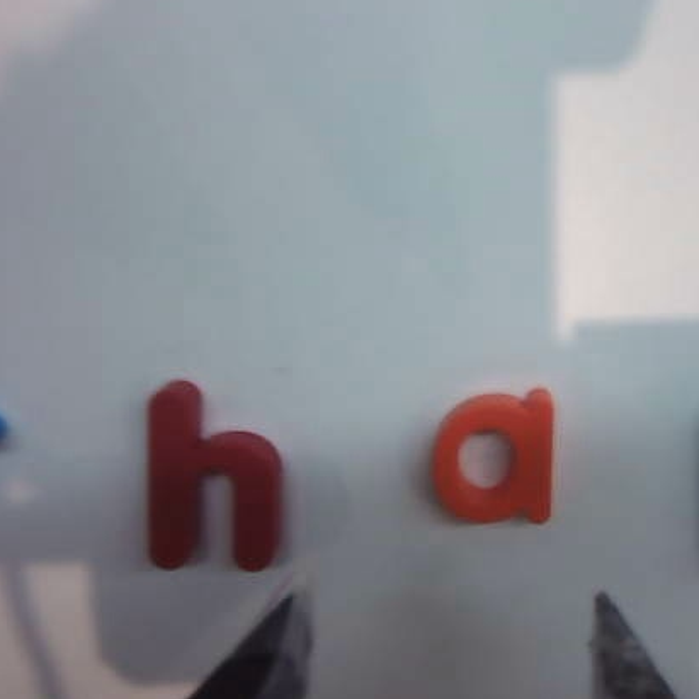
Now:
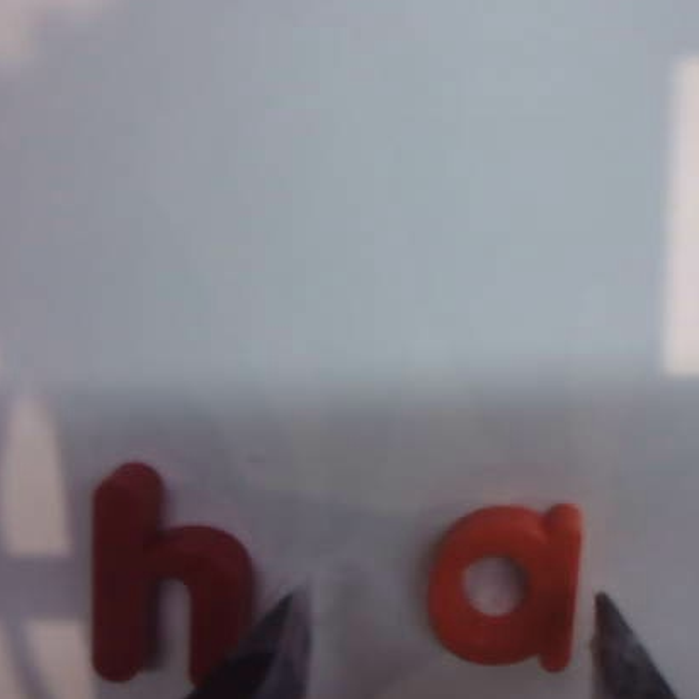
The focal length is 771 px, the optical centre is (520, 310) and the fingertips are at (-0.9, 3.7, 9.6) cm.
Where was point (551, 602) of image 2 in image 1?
[534, 466]
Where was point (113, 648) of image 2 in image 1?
[164, 542]
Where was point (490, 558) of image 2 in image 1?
[482, 434]
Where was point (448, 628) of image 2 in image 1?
[450, 495]
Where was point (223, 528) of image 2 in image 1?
[256, 431]
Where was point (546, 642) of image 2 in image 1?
[532, 501]
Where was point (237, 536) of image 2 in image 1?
[268, 437]
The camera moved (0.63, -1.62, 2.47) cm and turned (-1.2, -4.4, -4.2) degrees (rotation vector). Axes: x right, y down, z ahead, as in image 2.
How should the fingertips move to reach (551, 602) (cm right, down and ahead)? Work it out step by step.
In image 1: (534, 466)
Lens distortion: small
Without the rotation = (534, 466) rotated by (1.2, 4.4, 4.2) degrees = (582, 453)
Disparity in y = 453 - 602 = -149 px
Pixels from centre = 453 - 310 = 143 px
Depth = (focal length · move down - pixels from centre · move ahead) / disparity = (771 · (-1.62) - 143 · 2.47) / (-149) = (-1249.02 - 353.21) / (-149) = -1602.23 / (-149) = 10.8 cm
Right of the camera = (x - centre x) · depth / focal length = (551 - 520) · 10.8 / 771 = 0.4 cm
Down from the camera = (y - centre y) · depth / focal length = (602 - 310) · 10.8 / 771 = 4.1 cm
From the fingertips = (right, down, depth) - fingertips = (0.4, 4.1, 10.8) - (-0.9, 3.7, 9.6) = (1.3, 0.4, 1.2) cm
Would the fingertips close on that exact spot? maybe
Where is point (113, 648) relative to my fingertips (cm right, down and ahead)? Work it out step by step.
In image 1: (164, 542)
Lens distortion: small
Without the rotation = (164, 542) rotated by (1.2, 4.4, 4.2) degrees = (221, 494)
Disparity in y = 494 - 648 = -154 px
Pixels from centre = 494 - 310 = 184 px
Depth = (focal length · move down - pixels from centre · move ahead) / disparity = (771 · (-1.62) - 184 · 2.47) / (-154) = (-1249.02 - 454.48) / (-154) = -1703.5 / (-154) = 11.1 cm
Right of the camera = (x - centre x) · depth / focal length = (113 - 520) · 11.1 / 771 = -5.9 cm
Down from the camera = (y - centre y) · depth / focal length = (648 - 310) · 11.1 / 771 = 4.9 cm
From the fingertips = (right, down, depth) - fingertips = (-5.9, 4.9, 11.1) - (-0.9, 3.7, 9.6) = (-5.0, 1.2, 1.5) cm
Would the fingertips close on that exact spot? maybe
